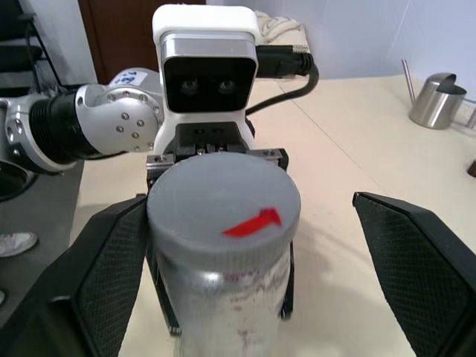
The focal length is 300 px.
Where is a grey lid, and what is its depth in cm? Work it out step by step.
Pixel: (210, 193)
Edges: (147, 211), (299, 211)
Span in the image = 299 - 147 = 152 px
Real span ≈ 4.6 cm
Distance from the camera = focal length × real span / span in the image = 300 × 4.6 / 152 = 9.1 cm
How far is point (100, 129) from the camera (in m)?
0.23
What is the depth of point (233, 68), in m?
0.14
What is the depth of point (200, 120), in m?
0.17
